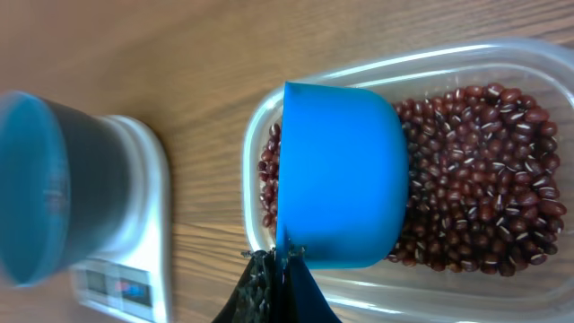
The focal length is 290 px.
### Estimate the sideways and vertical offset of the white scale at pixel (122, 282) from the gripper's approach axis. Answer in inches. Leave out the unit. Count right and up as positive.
(-7.0, -7.1)

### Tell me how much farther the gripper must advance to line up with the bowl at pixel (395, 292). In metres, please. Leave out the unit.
0.069

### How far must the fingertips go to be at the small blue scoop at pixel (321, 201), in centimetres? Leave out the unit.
2.5

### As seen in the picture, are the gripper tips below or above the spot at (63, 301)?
above

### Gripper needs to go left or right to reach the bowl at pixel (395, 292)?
right

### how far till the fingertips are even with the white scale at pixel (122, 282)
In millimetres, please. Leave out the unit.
158

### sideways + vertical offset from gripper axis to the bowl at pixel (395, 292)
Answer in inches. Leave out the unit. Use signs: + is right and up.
(2.9, -3.6)

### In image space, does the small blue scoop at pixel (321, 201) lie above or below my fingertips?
above

